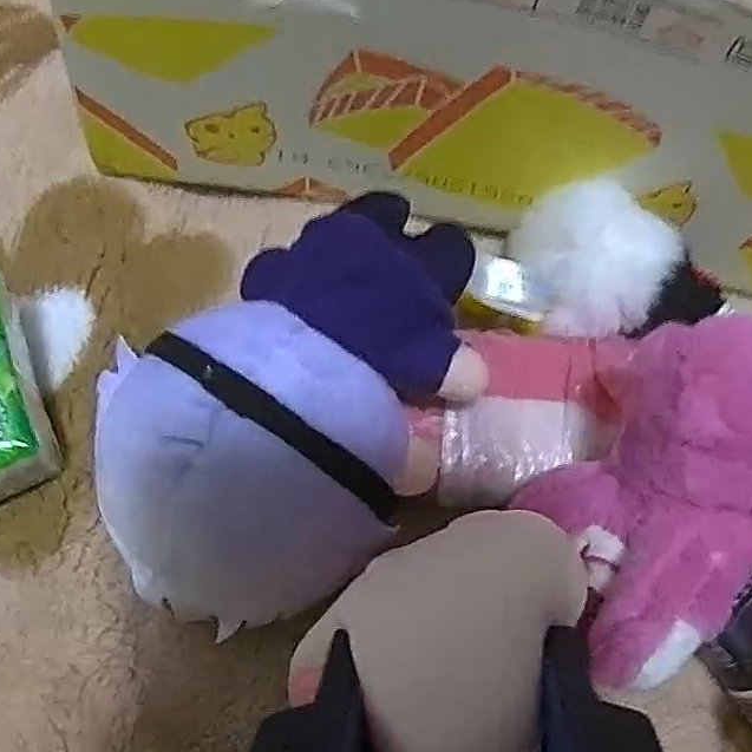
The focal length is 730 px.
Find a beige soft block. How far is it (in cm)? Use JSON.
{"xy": [453, 640], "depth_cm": 11.1}
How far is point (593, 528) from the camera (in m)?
0.145
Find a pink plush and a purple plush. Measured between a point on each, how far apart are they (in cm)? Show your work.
Pink plush: pixel (725, 451), depth ≈ 12.8 cm
Purple plush: pixel (276, 451), depth ≈ 13.6 cm
Offset in the image plane ≈ 8.4 cm
Depth offset = 13.6 - 12.8 = 0.8 cm
Distance = √(offset in the image plane² + depth offset²) = √(8.4² + 0.8²) = 8.4 cm
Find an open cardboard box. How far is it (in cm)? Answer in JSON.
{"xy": [465, 50], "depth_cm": 15.4}
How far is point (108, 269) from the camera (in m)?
0.190
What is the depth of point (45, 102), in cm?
21.0
